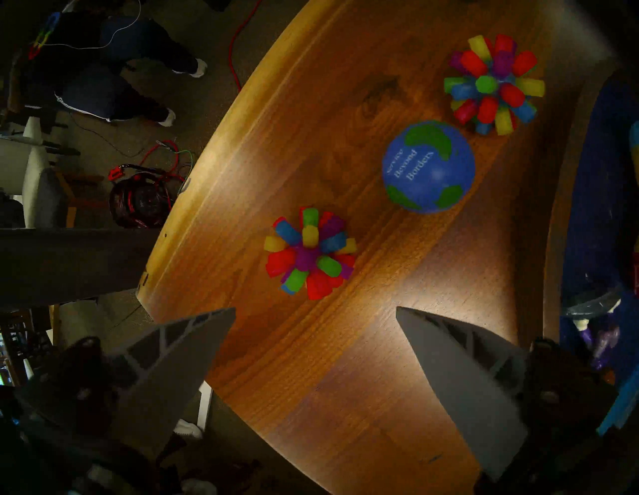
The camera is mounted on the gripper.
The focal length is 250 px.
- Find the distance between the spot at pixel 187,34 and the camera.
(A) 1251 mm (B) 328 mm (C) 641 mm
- (A) 1251 mm
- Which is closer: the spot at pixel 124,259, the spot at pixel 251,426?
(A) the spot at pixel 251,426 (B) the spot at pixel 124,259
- (A) the spot at pixel 251,426
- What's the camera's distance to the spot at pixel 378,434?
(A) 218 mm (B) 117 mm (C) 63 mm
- (A) 218 mm
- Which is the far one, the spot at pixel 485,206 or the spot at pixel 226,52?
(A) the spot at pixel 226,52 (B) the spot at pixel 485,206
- (A) the spot at pixel 226,52
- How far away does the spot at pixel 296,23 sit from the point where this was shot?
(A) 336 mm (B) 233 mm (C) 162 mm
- (B) 233 mm
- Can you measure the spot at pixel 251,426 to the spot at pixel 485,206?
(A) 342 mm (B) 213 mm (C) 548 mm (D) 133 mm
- (A) 342 mm
